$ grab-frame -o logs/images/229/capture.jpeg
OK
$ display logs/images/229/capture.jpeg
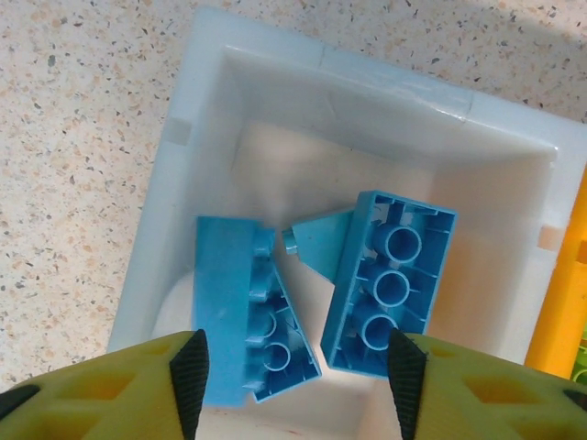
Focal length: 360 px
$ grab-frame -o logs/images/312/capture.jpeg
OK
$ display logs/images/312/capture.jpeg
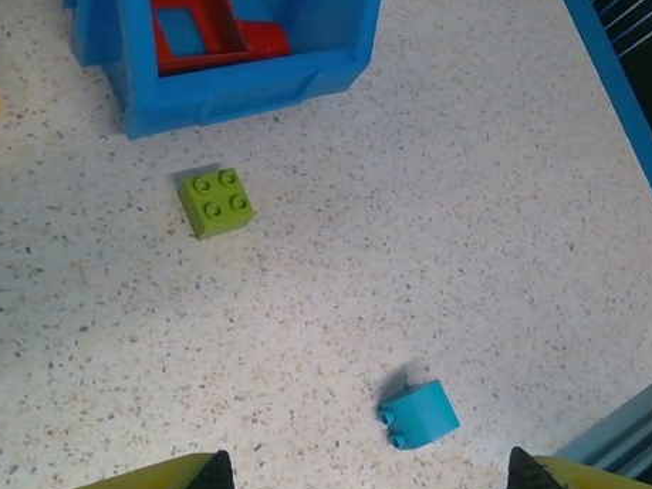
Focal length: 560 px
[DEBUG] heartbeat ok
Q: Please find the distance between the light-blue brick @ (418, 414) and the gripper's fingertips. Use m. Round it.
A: 0.24 m
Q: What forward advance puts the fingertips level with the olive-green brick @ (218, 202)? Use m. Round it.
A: 0.23 m
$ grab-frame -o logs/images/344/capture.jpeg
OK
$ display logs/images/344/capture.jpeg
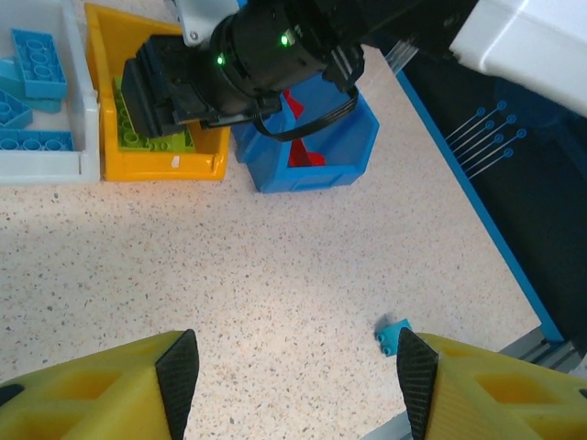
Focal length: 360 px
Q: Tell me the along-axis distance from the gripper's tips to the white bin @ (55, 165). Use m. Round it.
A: 0.21 m
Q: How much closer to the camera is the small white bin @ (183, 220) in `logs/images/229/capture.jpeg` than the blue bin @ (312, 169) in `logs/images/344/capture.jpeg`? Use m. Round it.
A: 0.33 m
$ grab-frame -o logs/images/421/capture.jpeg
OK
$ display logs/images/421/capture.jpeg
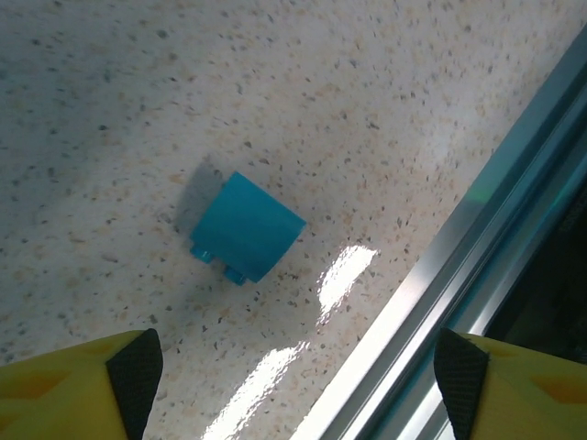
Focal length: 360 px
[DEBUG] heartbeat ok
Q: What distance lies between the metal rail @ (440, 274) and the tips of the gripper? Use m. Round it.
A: 0.11 m
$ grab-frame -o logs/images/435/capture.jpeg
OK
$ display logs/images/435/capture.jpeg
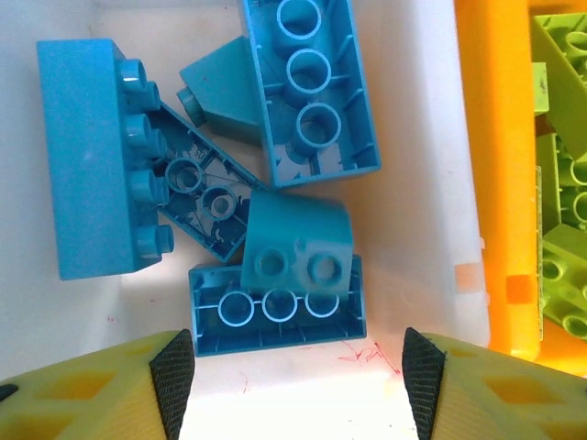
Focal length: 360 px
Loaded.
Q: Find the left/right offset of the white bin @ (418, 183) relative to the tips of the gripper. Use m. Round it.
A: Right: 0.03 m
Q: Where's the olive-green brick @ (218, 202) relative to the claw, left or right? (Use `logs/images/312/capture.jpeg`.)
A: Left
